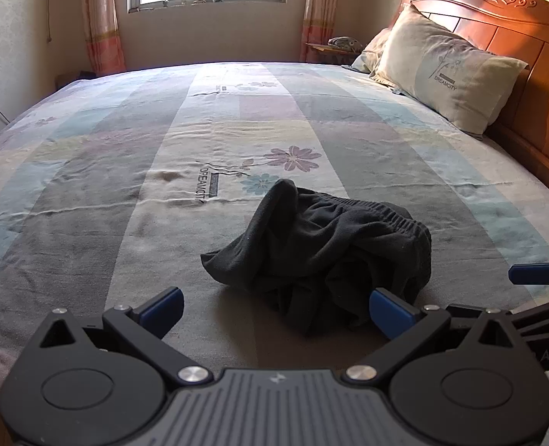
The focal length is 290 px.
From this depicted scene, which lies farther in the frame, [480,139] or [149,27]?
[149,27]

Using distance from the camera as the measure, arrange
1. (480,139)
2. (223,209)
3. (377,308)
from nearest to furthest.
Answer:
1. (377,308)
2. (223,209)
3. (480,139)

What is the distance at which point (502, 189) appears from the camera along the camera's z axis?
529mm

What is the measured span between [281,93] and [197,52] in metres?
1.79

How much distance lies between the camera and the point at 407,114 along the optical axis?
843 mm

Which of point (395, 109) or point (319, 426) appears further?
point (395, 109)

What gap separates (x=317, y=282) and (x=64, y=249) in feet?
1.16

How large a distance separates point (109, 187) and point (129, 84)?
0.91m

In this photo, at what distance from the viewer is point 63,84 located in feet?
5.88

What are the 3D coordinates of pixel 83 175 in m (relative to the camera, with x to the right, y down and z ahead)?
(-0.385, -0.095, 0.476)

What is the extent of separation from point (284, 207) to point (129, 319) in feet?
0.70

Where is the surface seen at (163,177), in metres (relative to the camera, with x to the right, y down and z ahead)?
(-0.195, -0.079, 0.473)

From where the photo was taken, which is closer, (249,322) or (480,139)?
(249,322)

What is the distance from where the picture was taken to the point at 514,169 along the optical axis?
627 mm

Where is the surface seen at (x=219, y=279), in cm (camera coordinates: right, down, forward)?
(-5.7, 5.9, 29.1)

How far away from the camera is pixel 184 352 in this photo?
252mm

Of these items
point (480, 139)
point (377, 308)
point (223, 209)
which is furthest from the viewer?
point (480, 139)

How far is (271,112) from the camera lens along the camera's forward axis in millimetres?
738

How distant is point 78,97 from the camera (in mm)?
972

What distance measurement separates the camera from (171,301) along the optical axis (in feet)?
0.42

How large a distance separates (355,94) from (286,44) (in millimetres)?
1683

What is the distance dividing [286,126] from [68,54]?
2533 millimetres

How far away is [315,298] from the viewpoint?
257 millimetres
